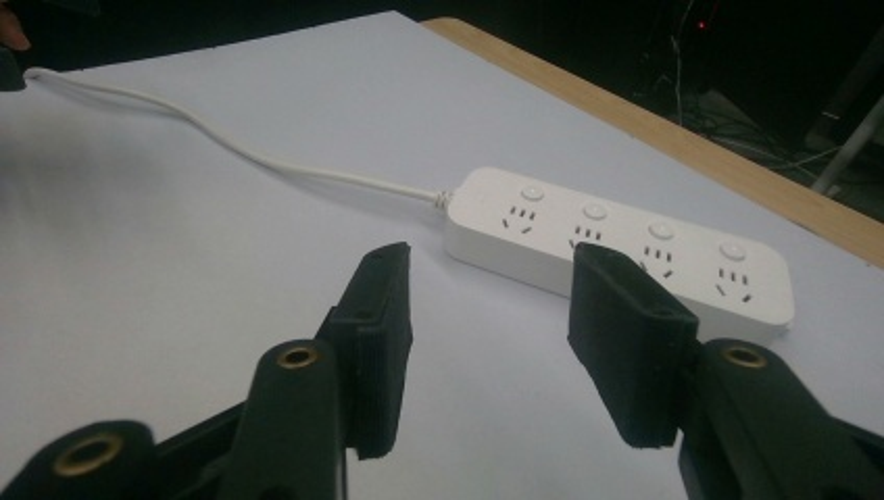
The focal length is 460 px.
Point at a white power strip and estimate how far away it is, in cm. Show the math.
Position in the image: (520, 219)
Endpoints: (449, 211), (792, 307)
Size in the image = sqrt((792 - 449)**2 + (307 - 211)**2) = 356 px
Actual size ~ 19.6 cm
Depth = focal length * actual size / size in the image = 460 * 19.6 / 356 = 25.3 cm
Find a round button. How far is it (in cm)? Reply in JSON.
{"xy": [532, 192], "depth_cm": 29.9}
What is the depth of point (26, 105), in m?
0.403
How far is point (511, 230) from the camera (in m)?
0.275
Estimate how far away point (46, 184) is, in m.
0.329
